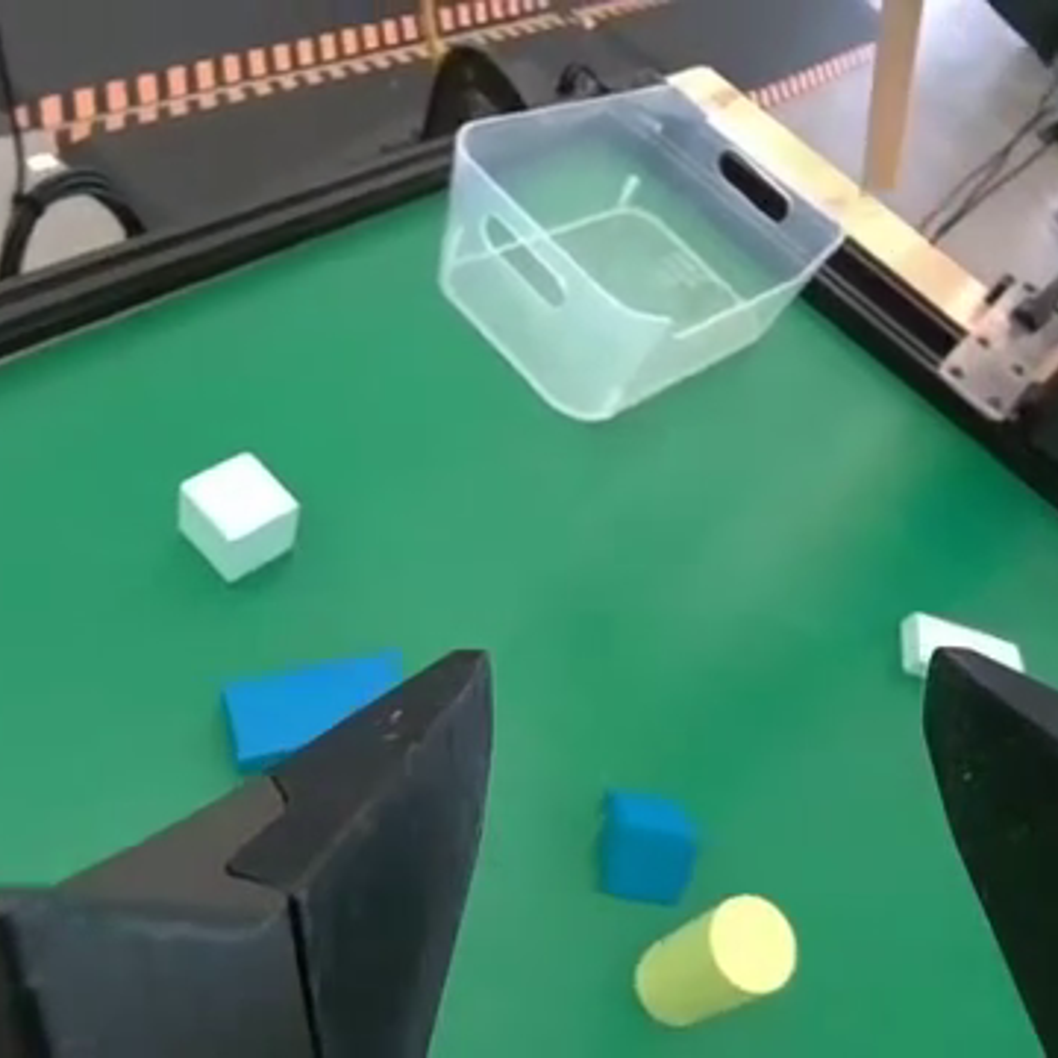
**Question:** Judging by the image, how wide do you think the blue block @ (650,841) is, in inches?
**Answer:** 1.4 in

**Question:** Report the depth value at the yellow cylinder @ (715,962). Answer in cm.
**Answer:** 28.5 cm

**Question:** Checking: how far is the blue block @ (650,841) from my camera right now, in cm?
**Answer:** 34.5 cm

